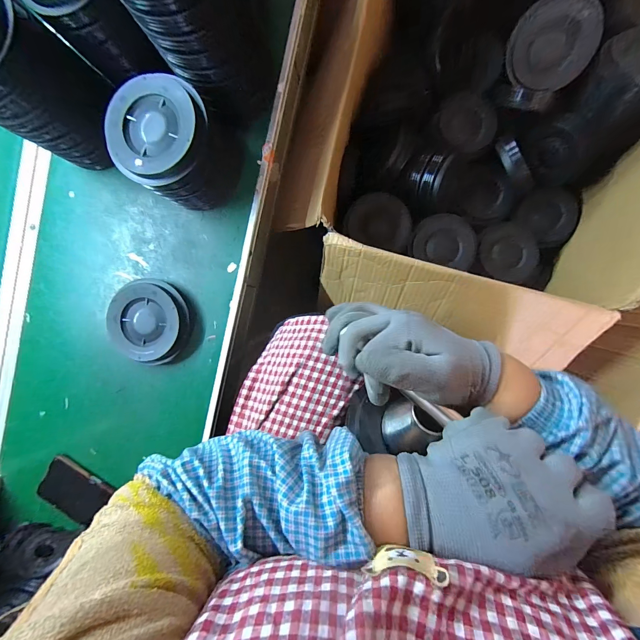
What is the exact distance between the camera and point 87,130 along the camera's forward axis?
43.5cm

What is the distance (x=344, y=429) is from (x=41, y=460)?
0.53m

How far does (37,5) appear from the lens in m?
0.34

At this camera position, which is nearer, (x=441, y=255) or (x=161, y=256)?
(x=161, y=256)

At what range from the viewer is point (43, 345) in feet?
1.63

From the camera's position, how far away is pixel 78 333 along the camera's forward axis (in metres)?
0.50

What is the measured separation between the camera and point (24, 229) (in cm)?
48.5

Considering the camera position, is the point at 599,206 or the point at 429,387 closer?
the point at 429,387

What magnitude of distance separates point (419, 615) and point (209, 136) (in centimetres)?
51.2

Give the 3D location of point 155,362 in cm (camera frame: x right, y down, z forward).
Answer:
(-23.4, 6.0, 44.9)

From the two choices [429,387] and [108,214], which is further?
[108,214]

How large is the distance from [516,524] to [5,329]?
27.17 inches

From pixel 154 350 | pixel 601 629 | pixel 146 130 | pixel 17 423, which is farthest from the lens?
pixel 17 423

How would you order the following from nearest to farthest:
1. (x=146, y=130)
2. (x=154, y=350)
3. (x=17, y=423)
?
1. (x=146, y=130)
2. (x=154, y=350)
3. (x=17, y=423)

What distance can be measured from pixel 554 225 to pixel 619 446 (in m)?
0.54

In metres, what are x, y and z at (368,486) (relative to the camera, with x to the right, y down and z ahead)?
(0.034, 0.117, 0.221)

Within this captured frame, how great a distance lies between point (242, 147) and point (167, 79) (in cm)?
11.1

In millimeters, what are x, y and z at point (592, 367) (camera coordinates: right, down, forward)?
(466, 82, 538)

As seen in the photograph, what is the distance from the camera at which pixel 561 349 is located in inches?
18.92

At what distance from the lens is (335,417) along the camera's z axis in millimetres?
344

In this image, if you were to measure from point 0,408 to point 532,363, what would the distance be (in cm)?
85.1

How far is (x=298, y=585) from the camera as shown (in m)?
0.18

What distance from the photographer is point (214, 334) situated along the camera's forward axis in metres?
0.46
